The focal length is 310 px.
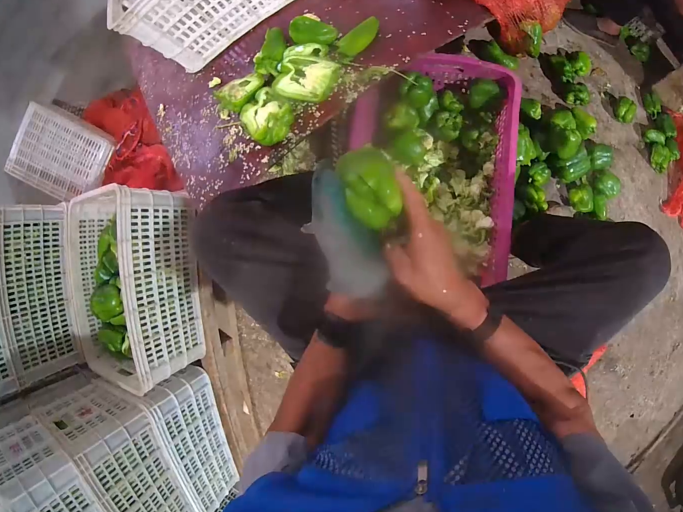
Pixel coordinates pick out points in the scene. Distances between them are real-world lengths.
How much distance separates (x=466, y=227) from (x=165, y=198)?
0.770m

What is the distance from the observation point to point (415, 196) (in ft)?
1.118

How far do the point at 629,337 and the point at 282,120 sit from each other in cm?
126.8

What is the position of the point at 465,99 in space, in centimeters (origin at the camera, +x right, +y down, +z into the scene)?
(30.3, -40.0, 66.3)

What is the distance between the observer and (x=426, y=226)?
33.3 centimetres

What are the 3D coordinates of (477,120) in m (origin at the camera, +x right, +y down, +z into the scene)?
(0.333, -0.349, 0.673)

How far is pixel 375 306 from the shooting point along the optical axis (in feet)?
1.199

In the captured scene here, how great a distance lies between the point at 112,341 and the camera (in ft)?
2.431

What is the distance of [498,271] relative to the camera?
0.576 m

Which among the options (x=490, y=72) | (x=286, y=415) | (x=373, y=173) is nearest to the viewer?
(x=373, y=173)

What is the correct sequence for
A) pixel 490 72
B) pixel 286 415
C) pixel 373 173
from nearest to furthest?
pixel 373 173 < pixel 286 415 < pixel 490 72

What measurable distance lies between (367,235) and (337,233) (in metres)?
0.037

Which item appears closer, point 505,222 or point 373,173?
point 373,173

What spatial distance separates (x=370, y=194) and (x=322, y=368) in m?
0.210

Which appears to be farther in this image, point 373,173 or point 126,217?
point 126,217

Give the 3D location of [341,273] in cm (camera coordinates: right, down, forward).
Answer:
(0.0, 2.0, 35.3)

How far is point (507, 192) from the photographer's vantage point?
1.811 ft

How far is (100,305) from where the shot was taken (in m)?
0.679

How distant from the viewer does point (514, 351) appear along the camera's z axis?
32.1 centimetres

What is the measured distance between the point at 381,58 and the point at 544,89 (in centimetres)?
65.5

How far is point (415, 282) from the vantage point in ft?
1.160

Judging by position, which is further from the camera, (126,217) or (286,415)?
(126,217)

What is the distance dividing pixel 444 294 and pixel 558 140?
653mm
